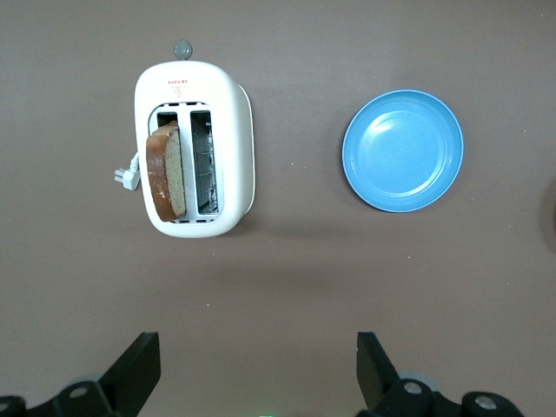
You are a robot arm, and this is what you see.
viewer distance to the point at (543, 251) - 60.0 cm
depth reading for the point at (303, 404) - 66.9 cm
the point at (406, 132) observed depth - 55.7 cm
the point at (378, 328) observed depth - 63.4 cm
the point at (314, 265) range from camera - 61.2 cm
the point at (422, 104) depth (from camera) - 54.1 cm
